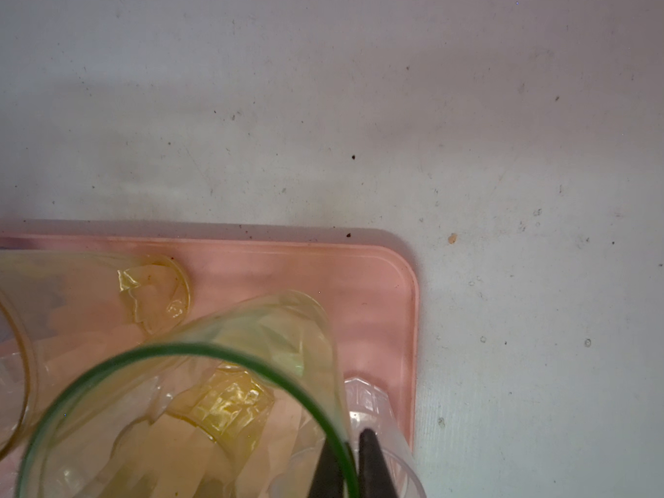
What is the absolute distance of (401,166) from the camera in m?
0.247

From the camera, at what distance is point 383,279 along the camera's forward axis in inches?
9.82

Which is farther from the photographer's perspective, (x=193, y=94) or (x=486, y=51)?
(x=193, y=94)

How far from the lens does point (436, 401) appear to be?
0.254 m

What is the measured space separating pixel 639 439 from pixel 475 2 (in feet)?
1.092

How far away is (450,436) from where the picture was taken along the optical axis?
10.04 inches

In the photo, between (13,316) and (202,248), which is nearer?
(13,316)

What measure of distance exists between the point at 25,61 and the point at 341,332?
314 millimetres

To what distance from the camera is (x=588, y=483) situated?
0.246 m

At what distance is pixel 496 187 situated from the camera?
0.240 metres

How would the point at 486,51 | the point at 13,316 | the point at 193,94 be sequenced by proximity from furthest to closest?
the point at 193,94 > the point at 486,51 > the point at 13,316

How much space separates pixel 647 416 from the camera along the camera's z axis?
238 millimetres

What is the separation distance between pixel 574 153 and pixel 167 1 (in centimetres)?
31.9

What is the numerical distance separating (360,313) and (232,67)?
0.199 m

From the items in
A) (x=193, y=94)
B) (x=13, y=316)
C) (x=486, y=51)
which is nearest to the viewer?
(x=13, y=316)

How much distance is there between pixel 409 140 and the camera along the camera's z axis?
0.245 metres

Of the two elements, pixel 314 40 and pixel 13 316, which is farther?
pixel 314 40

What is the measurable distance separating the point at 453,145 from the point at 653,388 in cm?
23.2

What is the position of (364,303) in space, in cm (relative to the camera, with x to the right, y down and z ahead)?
(2.5, 4.0, 25.2)

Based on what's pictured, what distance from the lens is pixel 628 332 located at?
0.236m

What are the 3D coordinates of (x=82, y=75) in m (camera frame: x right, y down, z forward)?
(-0.191, -0.125, 0.269)

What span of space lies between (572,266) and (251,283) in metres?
0.245

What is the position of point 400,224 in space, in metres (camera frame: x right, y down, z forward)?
(0.052, -0.017, 0.249)
